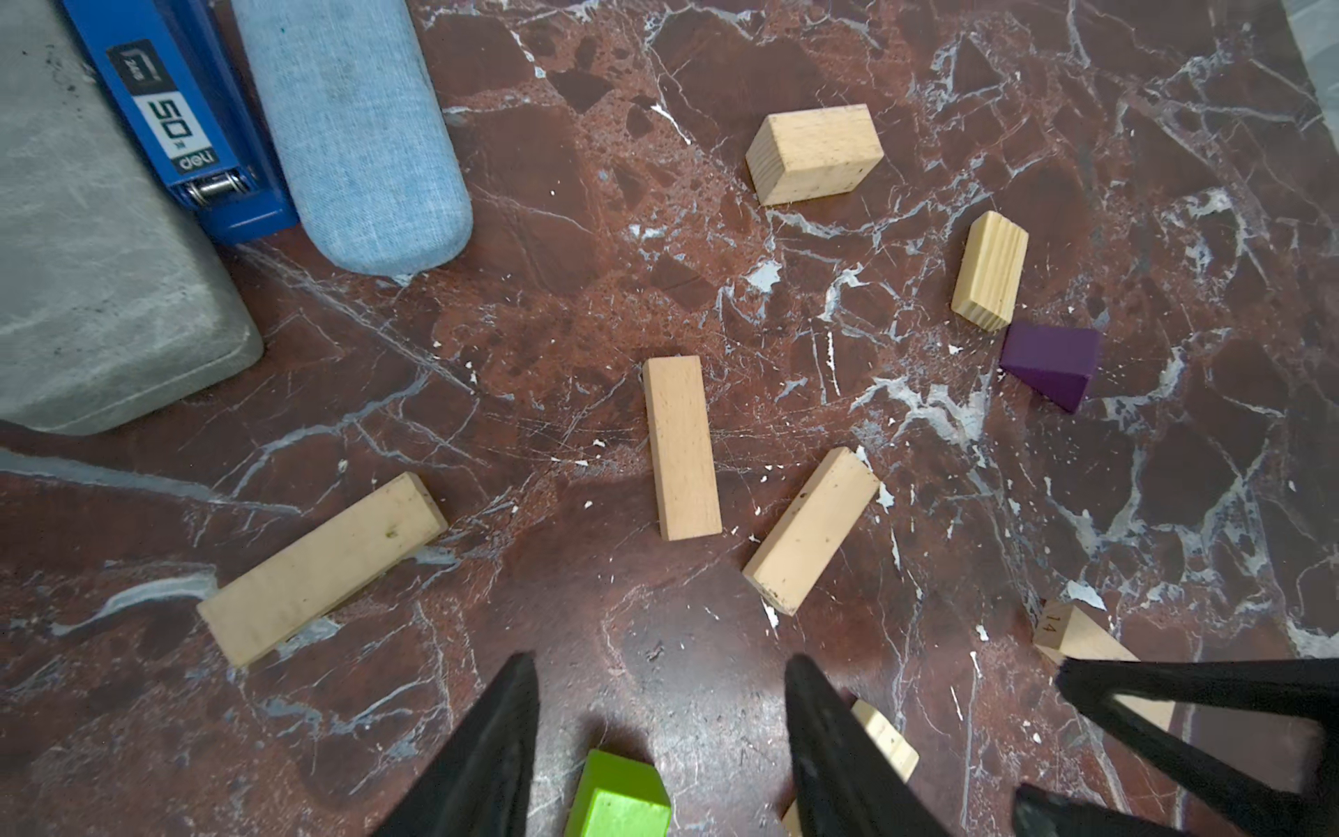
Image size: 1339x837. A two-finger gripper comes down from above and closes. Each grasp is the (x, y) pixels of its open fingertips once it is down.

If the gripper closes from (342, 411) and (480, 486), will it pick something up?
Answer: No

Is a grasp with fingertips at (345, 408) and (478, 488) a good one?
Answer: No

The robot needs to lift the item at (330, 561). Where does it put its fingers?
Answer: [[305, 506], [375, 617]]

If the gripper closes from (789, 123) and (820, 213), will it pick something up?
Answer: Yes

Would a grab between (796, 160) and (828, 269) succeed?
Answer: No

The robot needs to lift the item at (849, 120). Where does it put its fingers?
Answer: [[734, 128], [783, 225]]

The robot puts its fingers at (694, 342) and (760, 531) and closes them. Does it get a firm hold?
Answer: No

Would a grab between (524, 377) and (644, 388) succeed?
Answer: No

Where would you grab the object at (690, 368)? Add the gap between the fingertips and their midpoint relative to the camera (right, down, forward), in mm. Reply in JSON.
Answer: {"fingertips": [[626, 454], [725, 442]], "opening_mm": 47, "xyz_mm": [5, 14, 218]}

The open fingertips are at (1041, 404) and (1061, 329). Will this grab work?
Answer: Yes

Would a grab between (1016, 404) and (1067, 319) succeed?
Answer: Yes

